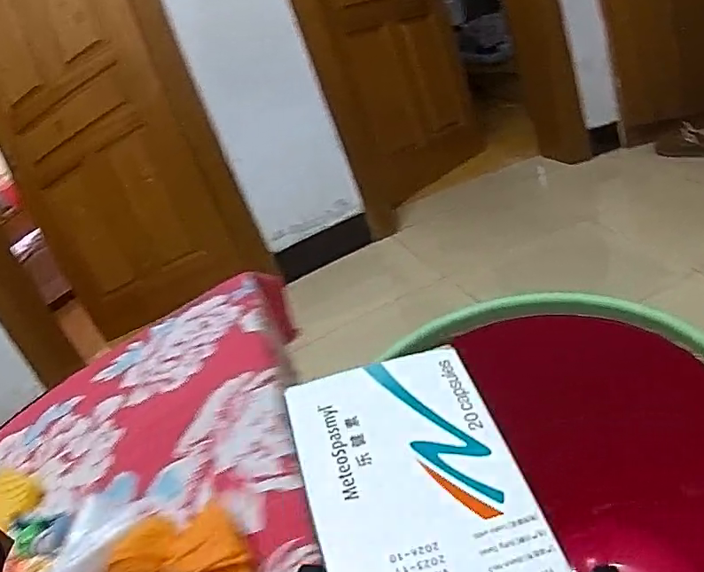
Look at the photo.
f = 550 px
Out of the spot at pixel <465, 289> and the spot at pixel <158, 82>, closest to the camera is the spot at pixel <465, 289>.
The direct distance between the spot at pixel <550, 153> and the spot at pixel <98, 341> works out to 2.16 metres.
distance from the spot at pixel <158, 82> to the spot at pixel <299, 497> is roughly 1.91 metres
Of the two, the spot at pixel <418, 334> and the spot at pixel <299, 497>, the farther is the spot at pixel <418, 334>.
